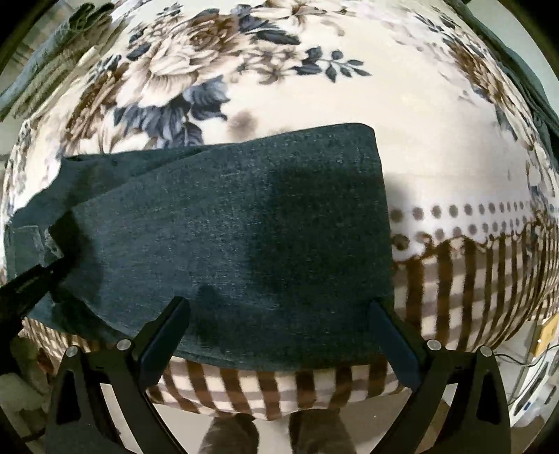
Judging by eye, the point at [153, 146] is 7.4 inches from the camera.
The point at [292, 266] appears at a camera distance of 5.5 inches.
From the lens, the point at [234, 251] is about 5.9 inches away.
The distance from the camera to the point at [346, 170] is 5.7 inches.
